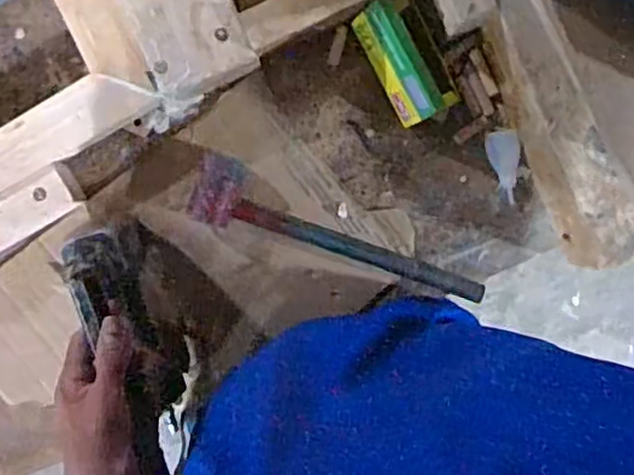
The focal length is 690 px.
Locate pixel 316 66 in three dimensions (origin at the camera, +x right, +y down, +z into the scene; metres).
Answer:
(-0.001, -0.176, 0.711)

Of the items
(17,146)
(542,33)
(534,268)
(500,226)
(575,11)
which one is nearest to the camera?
(575,11)

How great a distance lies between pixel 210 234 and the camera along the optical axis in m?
0.727

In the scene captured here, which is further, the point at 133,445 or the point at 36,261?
the point at 36,261

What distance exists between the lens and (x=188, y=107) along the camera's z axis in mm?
716

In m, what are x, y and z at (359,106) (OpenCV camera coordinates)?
(0.045, -0.137, 0.721)

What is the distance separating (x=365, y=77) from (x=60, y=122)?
308 mm

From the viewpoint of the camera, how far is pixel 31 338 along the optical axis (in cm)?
73.1

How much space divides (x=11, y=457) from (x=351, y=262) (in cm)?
42.3

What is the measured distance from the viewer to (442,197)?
0.733 metres

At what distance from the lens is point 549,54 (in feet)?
1.980

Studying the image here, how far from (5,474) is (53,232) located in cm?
27.3

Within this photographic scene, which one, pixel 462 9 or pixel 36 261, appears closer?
pixel 462 9

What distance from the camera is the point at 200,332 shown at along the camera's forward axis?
0.727 meters

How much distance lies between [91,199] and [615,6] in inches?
20.41

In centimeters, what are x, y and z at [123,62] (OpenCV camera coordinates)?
(-18.7, -17.0, 66.6)

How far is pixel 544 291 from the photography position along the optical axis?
58.07 inches

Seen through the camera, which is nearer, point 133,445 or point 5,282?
point 133,445

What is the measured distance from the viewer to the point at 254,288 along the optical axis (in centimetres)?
73.2

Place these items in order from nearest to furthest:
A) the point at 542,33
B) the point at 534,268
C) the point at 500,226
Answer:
the point at 542,33, the point at 500,226, the point at 534,268

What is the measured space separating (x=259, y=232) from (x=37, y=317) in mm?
252

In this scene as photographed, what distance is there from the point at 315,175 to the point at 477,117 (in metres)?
0.180

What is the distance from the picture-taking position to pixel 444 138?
722mm
